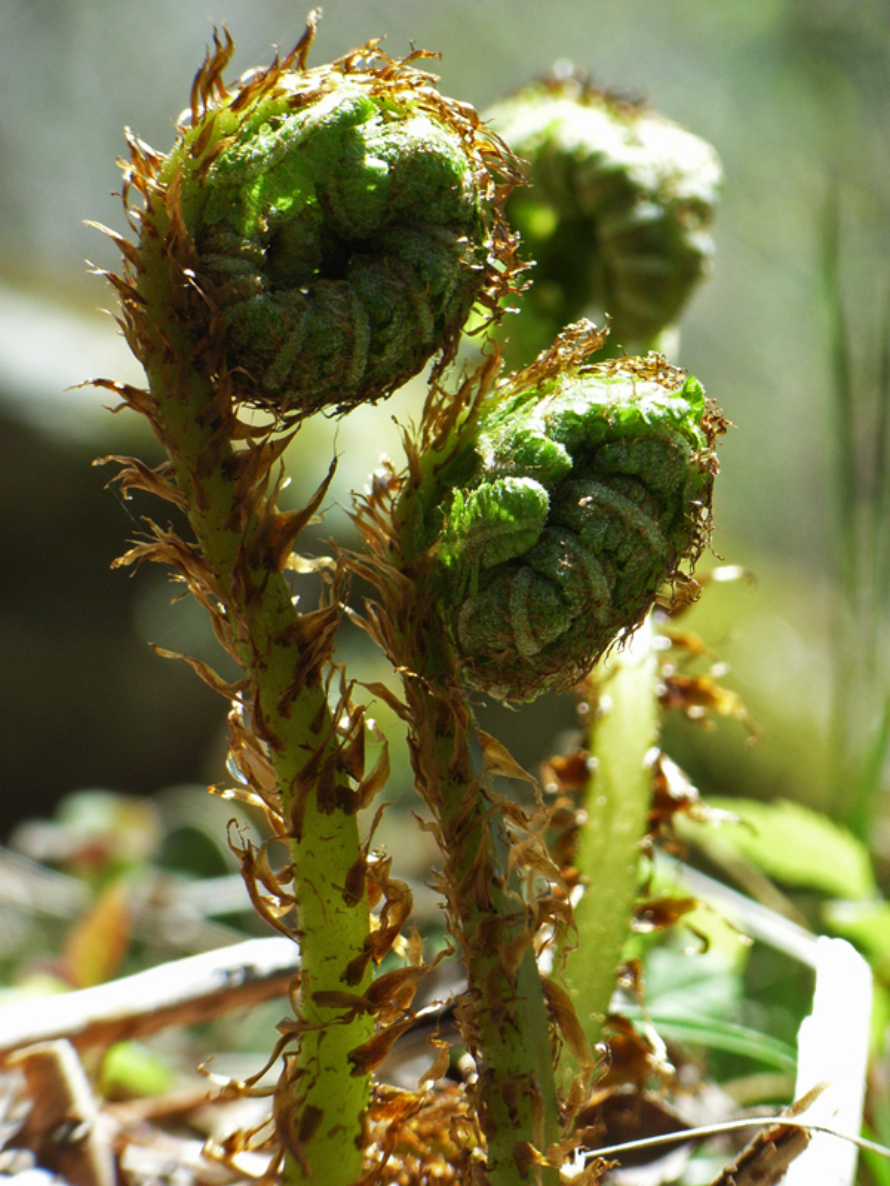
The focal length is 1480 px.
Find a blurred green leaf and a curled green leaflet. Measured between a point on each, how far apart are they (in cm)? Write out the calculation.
Blurred green leaf: pixel (792, 847), depth ≈ 19.4 cm
Curled green leaflet: pixel (568, 515), depth ≈ 10.8 cm
Offset across the image ≈ 5.4 cm
Depth offset = 19.4 - 10.8 = 8.6 cm
Straight-line distance = √(offset across the image² + depth offset²) = √(5.4² + 8.6²) = 10.2 cm
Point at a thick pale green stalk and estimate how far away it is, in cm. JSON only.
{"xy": [613, 826], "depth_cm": 15.1}
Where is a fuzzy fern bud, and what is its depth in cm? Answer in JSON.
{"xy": [328, 226], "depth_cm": 11.1}
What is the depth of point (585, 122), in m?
0.174
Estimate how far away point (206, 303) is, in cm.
10.9
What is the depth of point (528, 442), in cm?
11.0
